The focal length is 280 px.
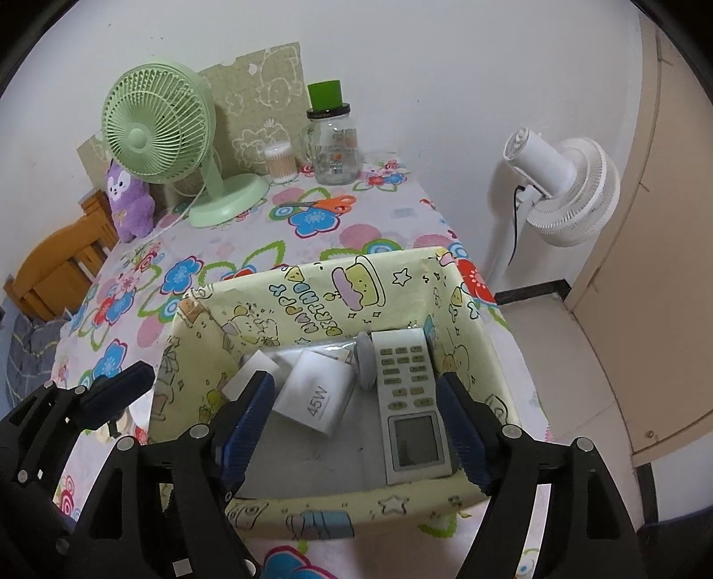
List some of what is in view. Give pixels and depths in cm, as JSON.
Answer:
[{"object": "box", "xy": [312, 512], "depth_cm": 9.0}]

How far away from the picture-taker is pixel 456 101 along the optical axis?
448 millimetres

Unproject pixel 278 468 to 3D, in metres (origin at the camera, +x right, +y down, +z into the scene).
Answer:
(-0.058, 0.125, 0.178)

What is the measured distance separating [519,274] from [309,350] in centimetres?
106.4

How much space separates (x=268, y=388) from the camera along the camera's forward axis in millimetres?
103

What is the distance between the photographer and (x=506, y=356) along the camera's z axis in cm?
22.1

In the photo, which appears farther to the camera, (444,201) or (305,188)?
(444,201)

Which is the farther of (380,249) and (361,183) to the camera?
(361,183)

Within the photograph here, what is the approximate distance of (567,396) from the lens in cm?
79.9

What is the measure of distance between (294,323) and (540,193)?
1.921 ft

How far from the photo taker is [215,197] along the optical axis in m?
0.442

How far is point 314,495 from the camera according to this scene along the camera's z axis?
16.3cm

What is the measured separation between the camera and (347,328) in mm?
217

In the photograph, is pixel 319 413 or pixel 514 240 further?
pixel 514 240

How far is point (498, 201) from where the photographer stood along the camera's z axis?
662mm

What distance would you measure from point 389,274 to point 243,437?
138 mm

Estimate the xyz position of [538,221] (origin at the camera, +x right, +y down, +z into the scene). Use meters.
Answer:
(0.410, -0.186, 0.491)

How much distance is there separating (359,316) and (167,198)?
610mm
